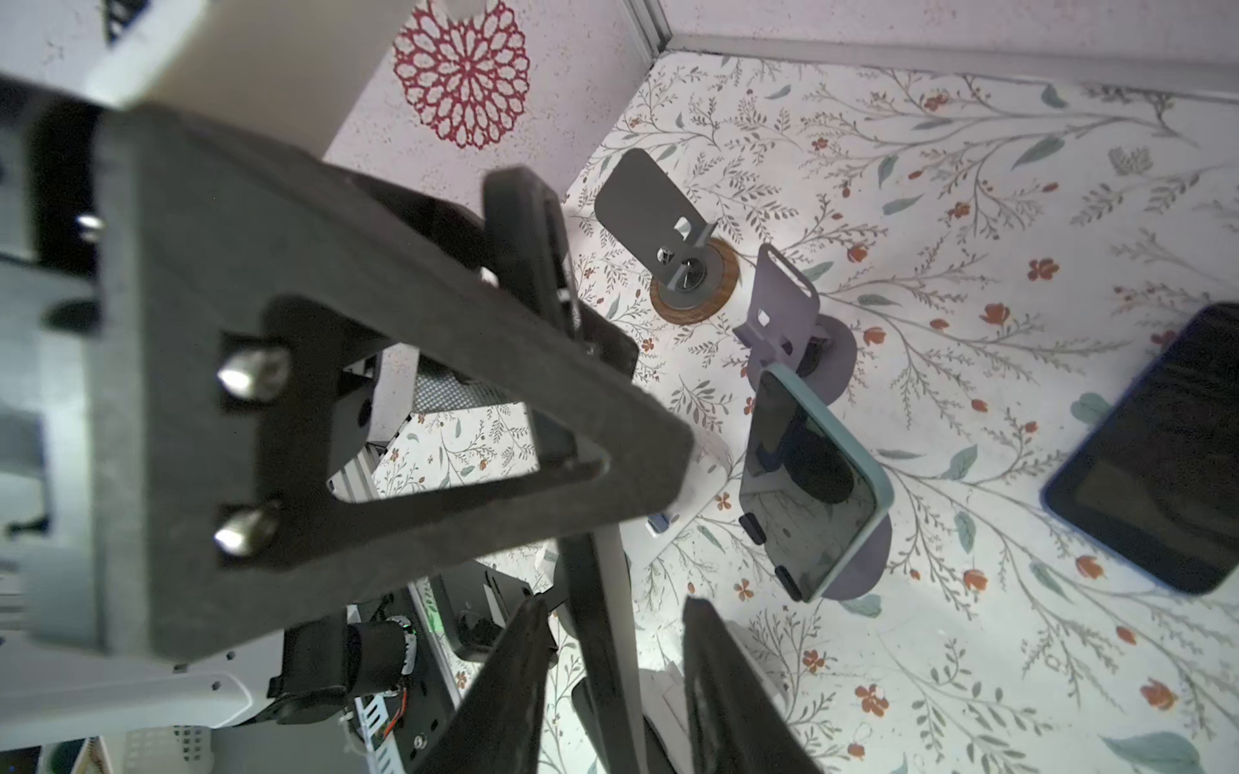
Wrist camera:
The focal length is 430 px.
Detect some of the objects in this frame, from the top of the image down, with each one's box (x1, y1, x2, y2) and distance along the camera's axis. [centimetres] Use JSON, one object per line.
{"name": "red doily", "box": [394, 1, 529, 149], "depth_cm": 53.7}
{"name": "gray phone stand", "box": [595, 149, 738, 324], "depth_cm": 36.3}
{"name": "purple phone stand", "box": [734, 243, 892, 600], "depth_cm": 29.8}
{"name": "light blue smartphone", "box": [740, 364, 894, 601], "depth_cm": 19.6}

